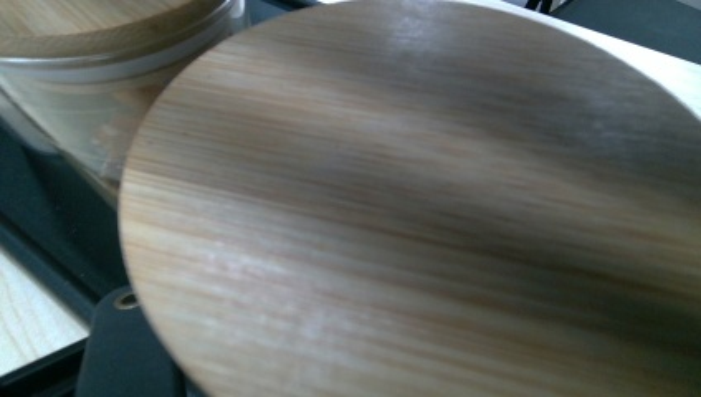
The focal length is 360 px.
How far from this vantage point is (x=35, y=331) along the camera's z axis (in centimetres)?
12.2

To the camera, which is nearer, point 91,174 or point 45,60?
point 45,60

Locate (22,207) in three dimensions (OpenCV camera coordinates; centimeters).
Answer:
(-12.9, 0.3, 14.0)

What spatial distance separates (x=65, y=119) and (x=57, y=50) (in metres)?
0.025

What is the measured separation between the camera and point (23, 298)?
0.420 ft

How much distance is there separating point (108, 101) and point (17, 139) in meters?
0.122

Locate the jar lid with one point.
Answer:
[430,205]

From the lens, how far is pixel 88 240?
134 millimetres

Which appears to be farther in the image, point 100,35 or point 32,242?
point 32,242

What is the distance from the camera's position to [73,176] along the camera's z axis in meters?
0.150

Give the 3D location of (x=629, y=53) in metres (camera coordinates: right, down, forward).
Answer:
(0.207, -0.108, 0.263)

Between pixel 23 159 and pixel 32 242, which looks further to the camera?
pixel 23 159

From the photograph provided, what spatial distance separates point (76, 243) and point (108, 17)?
0.100 m

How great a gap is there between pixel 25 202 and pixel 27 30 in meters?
0.109

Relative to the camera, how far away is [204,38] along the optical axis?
0.077m

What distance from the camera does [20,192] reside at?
144mm

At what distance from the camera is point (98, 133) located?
8.8 centimetres

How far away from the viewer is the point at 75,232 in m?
0.135
